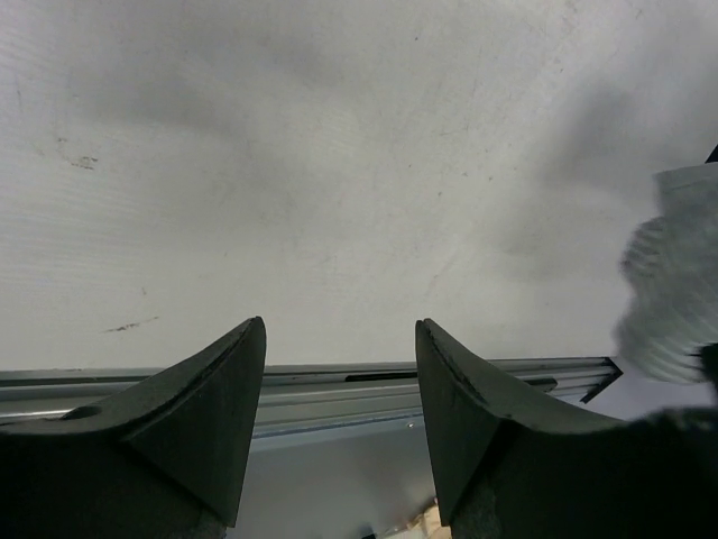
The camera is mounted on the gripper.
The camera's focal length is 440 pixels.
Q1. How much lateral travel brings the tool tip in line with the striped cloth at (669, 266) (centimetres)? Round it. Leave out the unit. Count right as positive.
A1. +16

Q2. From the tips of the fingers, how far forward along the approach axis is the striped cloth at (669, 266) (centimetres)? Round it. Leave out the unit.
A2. 6

